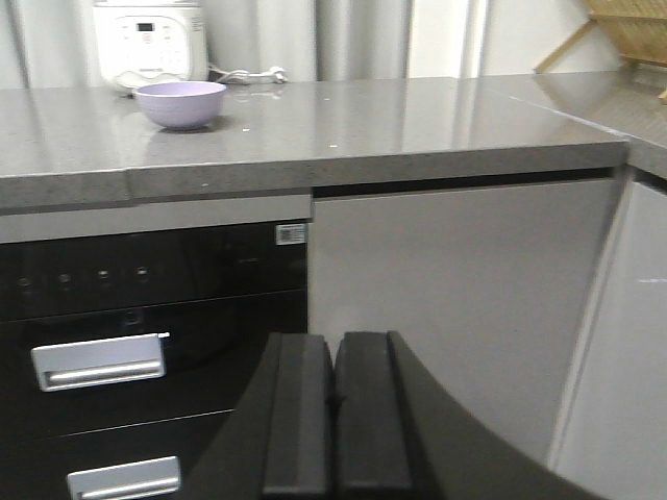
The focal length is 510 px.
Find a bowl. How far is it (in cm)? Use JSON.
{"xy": [177, 104], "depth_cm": 73.8}
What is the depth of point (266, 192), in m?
0.670
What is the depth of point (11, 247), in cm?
64.3
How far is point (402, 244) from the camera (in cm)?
74.3
